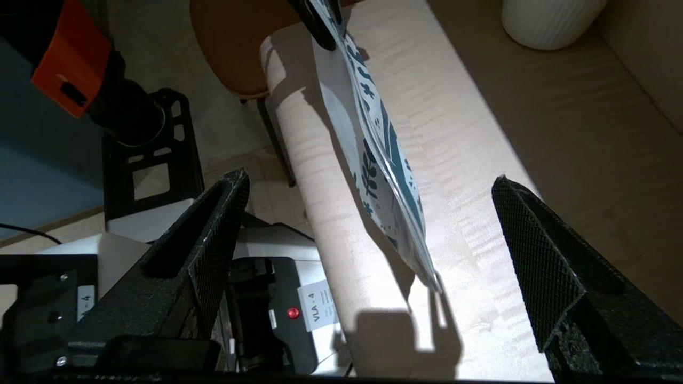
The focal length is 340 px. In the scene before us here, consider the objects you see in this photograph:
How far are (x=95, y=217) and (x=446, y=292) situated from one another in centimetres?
146.9

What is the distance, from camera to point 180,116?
24.05 inches

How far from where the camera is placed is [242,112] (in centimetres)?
139.2

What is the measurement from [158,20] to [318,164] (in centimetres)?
178.4

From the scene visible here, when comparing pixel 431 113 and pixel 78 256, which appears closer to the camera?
pixel 78 256

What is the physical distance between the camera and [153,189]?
564 millimetres

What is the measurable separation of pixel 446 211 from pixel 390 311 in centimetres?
10.7

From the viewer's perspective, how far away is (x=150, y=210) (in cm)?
53.7

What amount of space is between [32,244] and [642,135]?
1.799m

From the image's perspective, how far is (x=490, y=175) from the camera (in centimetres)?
33.6

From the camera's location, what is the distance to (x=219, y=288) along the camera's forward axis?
0.092 m

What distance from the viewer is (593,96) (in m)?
0.353

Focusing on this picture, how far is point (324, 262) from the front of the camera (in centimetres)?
33.9

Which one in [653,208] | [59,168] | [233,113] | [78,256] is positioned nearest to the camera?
[78,256]

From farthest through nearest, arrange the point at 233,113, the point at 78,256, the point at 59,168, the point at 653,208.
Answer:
the point at 233,113
the point at 59,168
the point at 653,208
the point at 78,256

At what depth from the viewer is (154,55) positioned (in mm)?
1594

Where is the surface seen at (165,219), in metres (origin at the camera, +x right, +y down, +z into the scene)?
(-0.276, 0.042, 0.525)

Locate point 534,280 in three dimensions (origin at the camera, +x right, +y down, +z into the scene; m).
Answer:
(0.051, 0.024, 0.092)

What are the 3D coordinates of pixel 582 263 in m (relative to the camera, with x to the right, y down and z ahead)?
(0.055, 0.016, 0.078)

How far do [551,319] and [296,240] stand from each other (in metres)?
0.826

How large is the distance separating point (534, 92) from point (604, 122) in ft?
0.237

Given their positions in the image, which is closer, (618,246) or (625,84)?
(618,246)

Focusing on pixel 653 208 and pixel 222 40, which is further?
pixel 222 40
